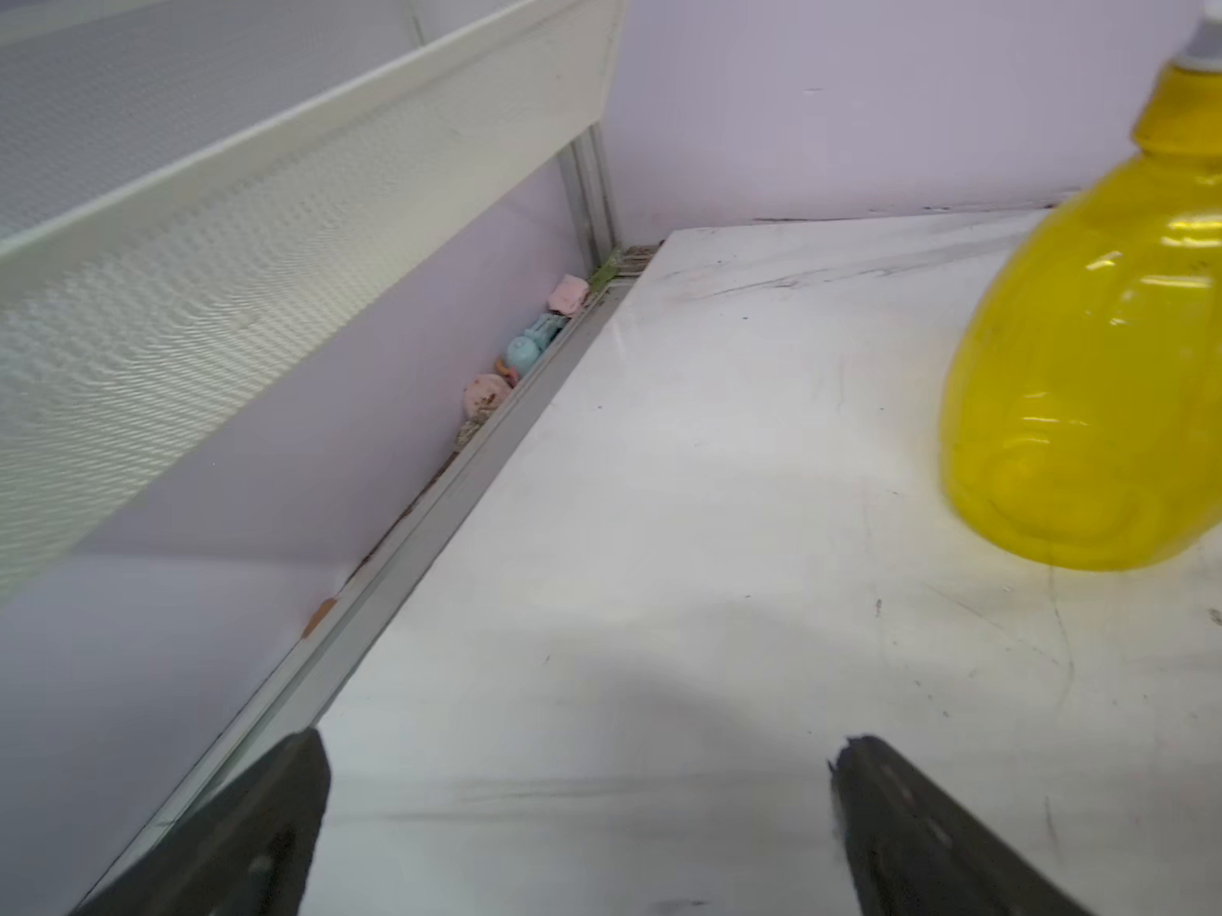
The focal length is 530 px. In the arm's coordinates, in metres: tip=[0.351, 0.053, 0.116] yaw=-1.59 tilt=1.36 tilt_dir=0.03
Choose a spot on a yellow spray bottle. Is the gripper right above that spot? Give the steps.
Yellow spray bottle: pixel (1148, 359)
Spot straight below the gripper: (674, 914)
Gap right in the picture ~ 0.152 m
Gap up in the picture ~ 0.084 m
Picture right, in the arm's axes = (cos(yaw), sin(yaw)) = (cos(-1.59), sin(-1.59)) = (-0.019, -1.000)
Picture up, in the arm's axes = (-sin(yaw), cos(yaw)) = (1.000, -0.019)
Move = gap right * picture right + gap up * picture up = 0.152 * (-0.019, -1.000) + 0.084 * (1.000, -0.019) = (0.081, -0.154) m
Target = tip + move = (0.351, 0.053) + (0.081, -0.154) = (0.432, -0.101) m
Length of the move = sqrt(0.081**2 + (-0.154)**2) = 0.174 m
Lined up (within 0.02 m)? 0.174 >= 0.02, so no
